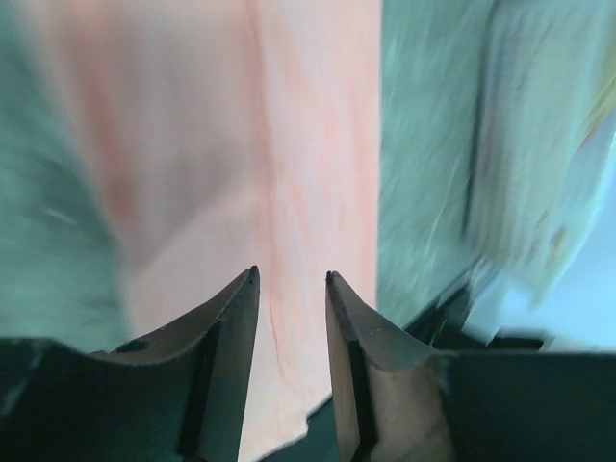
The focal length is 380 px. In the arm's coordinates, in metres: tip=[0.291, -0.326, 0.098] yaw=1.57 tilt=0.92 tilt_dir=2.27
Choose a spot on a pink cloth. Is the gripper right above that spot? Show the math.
Pink cloth: pixel (223, 115)
Going straight down, the gripper lands at: (182, 225)
Error right in the picture ≈ 0.030 m
Error up in the picture ≈ 0.057 m
Picture right, in the arm's axes = (cos(yaw), sin(yaw)) = (cos(1.57), sin(1.57)) = (0.001, 1.000)
Picture up, in the arm's axes = (-sin(yaw), cos(yaw)) = (-1.000, 0.001)
Move = error right × picture right + error up × picture up = 0.030 × (0.001, 1.000) + 0.057 × (-1.000, 0.001) = (-0.057, 0.030) m
New position = tip + move = (0.291, -0.326) + (-0.057, 0.030) = (0.234, -0.296) m
Distance to move = √((-0.057)² + 0.030²) = 0.064 m
Lined up (within 0.02 m)? 0.064 ≥ 0.02, so no
